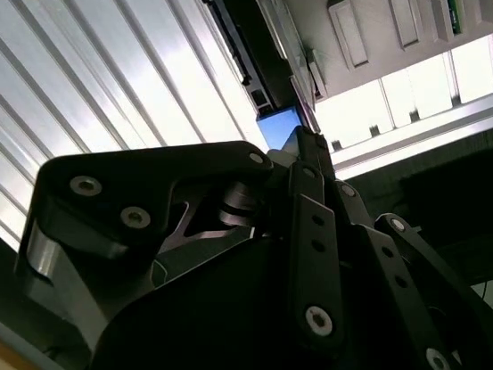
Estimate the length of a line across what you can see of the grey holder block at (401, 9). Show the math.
Actual size: about 1.9 cm
Edge pixels: (392, 12), (417, 6)
Size in the image = sqrt((417 - 392)^2 + (12 - 6)^2) = 26 px
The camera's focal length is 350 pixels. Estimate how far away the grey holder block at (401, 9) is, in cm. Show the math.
Depth = focal length * actual size / size in the image = 350 * 1.9 / 26 = 25.6 cm
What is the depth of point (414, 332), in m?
0.070
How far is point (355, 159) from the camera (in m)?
0.364
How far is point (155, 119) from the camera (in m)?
0.344
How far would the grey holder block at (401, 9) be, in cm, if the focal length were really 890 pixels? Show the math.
Depth = focal length * actual size / size in the image = 890 * 1.9 / 26 = 65.0 cm
